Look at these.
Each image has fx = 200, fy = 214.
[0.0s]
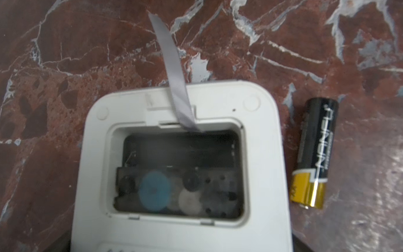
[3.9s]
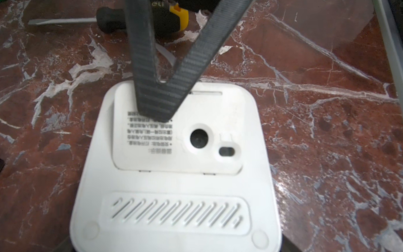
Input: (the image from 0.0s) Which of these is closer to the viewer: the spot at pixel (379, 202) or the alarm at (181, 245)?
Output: alarm at (181, 245)
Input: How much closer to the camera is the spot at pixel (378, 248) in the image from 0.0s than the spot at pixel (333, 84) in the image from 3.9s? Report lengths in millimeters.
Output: 86
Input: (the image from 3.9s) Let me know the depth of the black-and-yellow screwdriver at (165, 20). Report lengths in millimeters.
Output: 179
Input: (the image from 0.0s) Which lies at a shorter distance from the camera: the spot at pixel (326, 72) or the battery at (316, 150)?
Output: battery at (316, 150)
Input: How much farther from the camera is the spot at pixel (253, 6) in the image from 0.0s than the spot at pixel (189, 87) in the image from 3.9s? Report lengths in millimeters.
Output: 54
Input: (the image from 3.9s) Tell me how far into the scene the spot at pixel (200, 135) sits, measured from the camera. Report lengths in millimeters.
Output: 87
